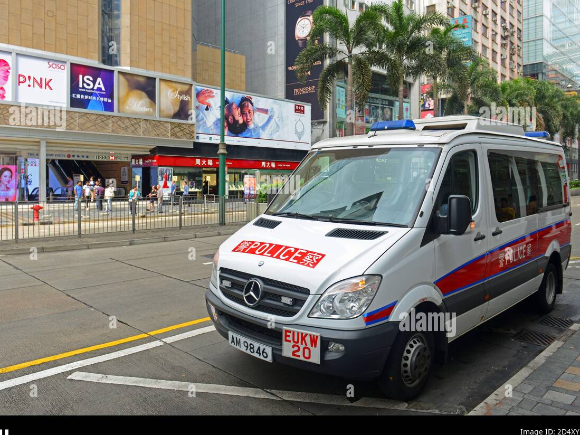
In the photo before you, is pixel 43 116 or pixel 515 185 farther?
pixel 43 116

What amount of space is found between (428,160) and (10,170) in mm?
34056

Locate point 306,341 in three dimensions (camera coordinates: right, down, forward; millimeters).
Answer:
(121, 905, 3365)

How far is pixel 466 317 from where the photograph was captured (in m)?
4.32

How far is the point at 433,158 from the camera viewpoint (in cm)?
416

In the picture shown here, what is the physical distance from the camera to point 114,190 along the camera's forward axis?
30477mm

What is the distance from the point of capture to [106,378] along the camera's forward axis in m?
4.11

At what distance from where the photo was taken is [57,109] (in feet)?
96.0

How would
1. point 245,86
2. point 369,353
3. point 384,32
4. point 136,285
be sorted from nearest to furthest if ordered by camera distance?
1. point 369,353
2. point 136,285
3. point 384,32
4. point 245,86

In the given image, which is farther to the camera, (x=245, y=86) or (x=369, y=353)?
(x=245, y=86)

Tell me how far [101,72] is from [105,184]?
29.1ft

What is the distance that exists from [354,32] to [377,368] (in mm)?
23687

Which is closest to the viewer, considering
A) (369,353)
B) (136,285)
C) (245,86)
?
(369,353)

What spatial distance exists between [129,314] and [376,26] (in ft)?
73.7

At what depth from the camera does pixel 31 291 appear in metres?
7.42

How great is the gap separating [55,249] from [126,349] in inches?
327

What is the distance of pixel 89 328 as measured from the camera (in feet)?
18.2

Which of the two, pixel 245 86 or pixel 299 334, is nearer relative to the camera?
pixel 299 334

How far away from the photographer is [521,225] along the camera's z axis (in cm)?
532

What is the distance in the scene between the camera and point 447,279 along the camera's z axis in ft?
13.1

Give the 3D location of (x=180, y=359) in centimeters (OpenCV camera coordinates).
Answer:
(-110, 143, 461)

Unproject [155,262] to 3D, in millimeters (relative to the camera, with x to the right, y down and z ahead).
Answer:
(-3032, 1019, 10272)

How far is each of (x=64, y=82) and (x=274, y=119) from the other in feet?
62.1
